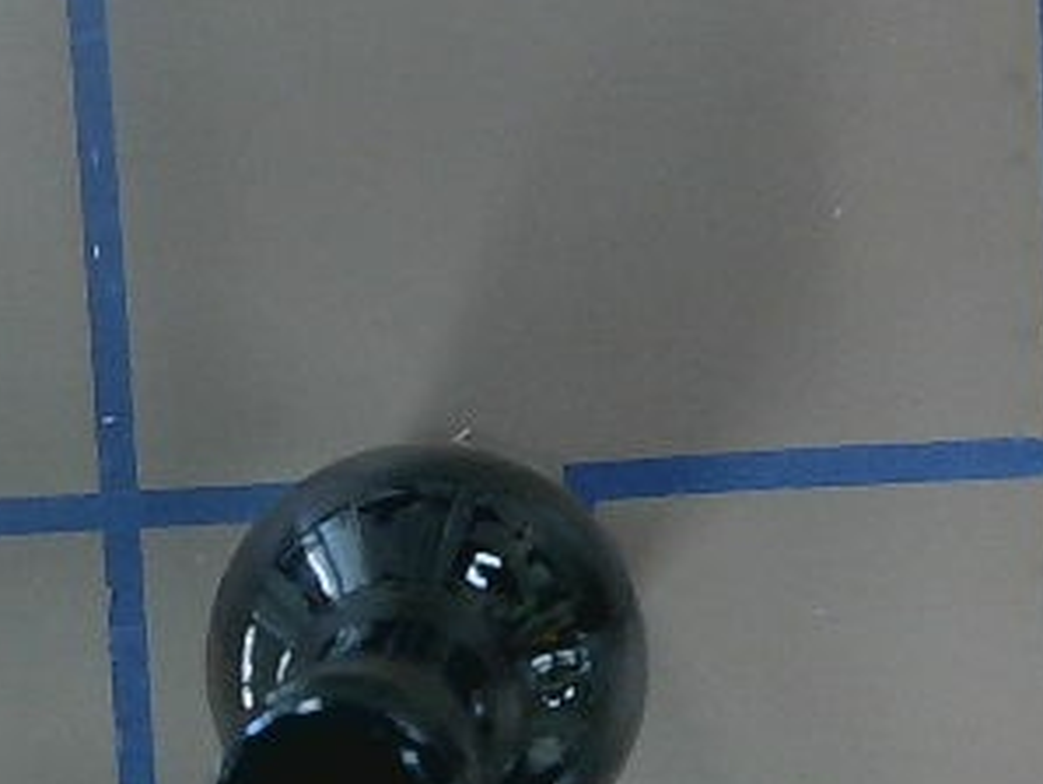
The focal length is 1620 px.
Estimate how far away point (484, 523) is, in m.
0.25
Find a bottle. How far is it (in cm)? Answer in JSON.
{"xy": [428, 705], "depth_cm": 17.3}
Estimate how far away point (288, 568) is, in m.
0.26
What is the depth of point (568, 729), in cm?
24.6
